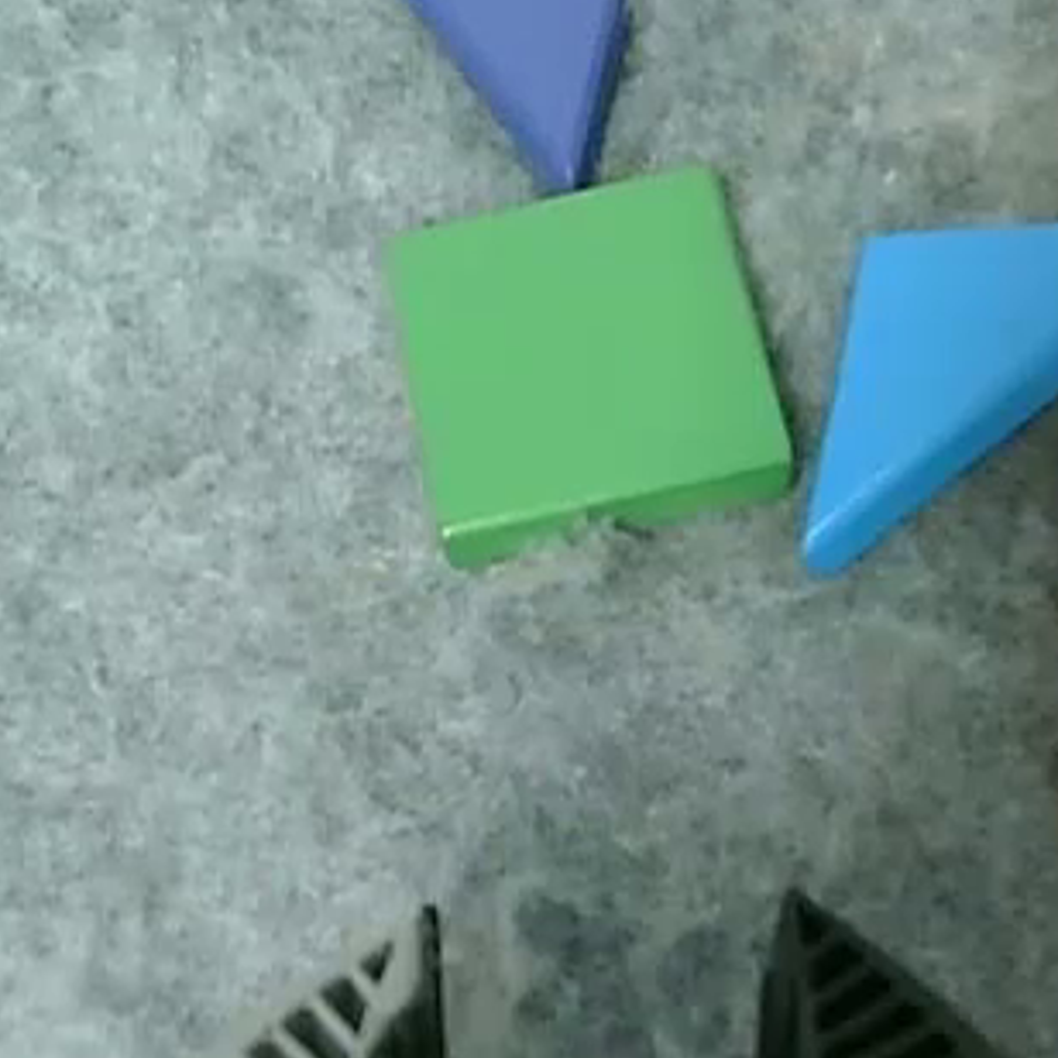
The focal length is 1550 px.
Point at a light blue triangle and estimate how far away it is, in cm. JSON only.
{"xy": [980, 345], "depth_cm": 14.7}
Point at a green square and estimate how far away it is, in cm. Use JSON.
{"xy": [585, 358], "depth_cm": 15.4}
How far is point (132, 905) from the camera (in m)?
0.157
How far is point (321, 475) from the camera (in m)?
0.165
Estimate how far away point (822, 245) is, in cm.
16.4
